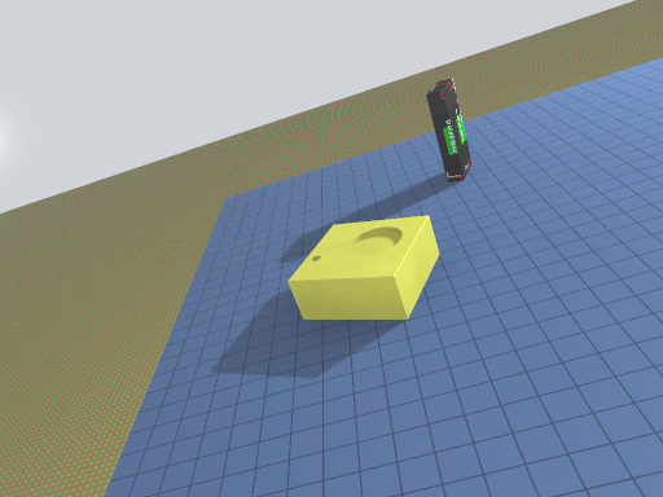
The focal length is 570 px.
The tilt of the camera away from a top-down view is 65°.
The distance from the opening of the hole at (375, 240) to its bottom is 4 mm.
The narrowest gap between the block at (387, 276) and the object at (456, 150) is 129 mm.
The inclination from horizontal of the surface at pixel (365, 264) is 0°.
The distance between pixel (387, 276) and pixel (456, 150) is 208 mm.
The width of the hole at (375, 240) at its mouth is 39 mm.
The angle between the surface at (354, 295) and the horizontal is 90°.
